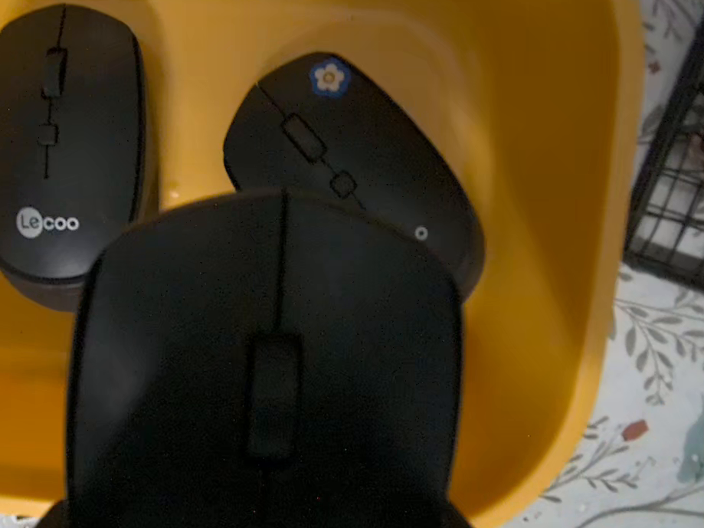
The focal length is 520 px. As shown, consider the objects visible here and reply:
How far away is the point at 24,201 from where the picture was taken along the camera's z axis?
0.15 metres

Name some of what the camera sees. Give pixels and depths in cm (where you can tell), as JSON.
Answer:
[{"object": "black mouse", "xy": [260, 418]}, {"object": "flower-stickered mouse", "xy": [342, 149], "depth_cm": 16.1}]

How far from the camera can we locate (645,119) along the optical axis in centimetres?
20.0

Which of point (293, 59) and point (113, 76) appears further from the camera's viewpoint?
point (293, 59)

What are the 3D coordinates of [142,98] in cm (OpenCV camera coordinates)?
(-7.0, -5.1, 15.8)

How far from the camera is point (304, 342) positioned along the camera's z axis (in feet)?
0.23

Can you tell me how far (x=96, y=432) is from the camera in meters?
0.07

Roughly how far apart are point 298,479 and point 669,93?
19.0cm

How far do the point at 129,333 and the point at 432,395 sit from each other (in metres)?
0.04

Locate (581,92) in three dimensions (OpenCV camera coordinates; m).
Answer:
(0.056, -0.041, 0.141)

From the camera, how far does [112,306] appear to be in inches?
2.57

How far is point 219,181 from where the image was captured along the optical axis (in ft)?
0.60

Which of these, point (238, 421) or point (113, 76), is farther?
point (113, 76)

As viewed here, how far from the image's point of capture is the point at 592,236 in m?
0.14

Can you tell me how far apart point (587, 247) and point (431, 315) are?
82 millimetres

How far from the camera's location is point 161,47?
0.563 feet

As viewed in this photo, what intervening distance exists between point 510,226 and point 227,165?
0.09 meters
